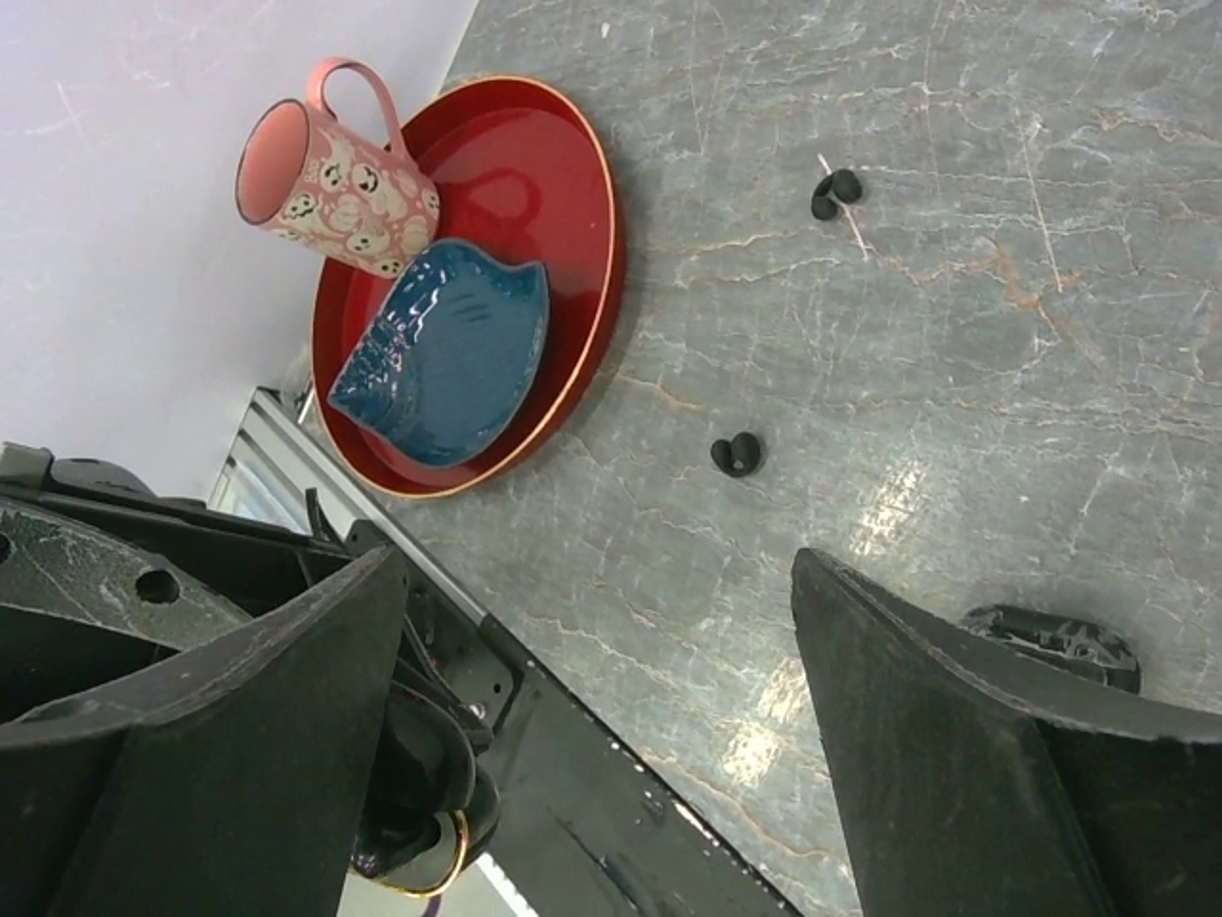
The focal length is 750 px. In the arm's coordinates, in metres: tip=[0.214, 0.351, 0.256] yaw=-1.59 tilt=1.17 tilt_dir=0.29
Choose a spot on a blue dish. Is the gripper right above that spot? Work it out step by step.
Blue dish: pixel (440, 373)
Where the gripper would land: (909, 592)
Gap right in the image ≈ -0.298 m
Gap up in the image ≈ 0.158 m
Image right, in the arm's axes = (cos(yaw), sin(yaw)) = (cos(-1.59), sin(-1.59)) = (-0.019, -1.000)
Image up, in the arm's axes = (-sin(yaw), cos(yaw)) = (1.000, -0.019)
Move = gap right · image right + gap up · image up = -0.298 · (-0.019, -1.000) + 0.158 · (1.000, -0.019) = (0.164, 0.295) m
Target = tip + move = (0.214, 0.351) + (0.164, 0.295) = (0.378, 0.646) m
Length of the move = √(0.164² + 0.295²) = 0.338 m
Lined up (within 0.02 m)? 0.338 ≥ 0.02, so no
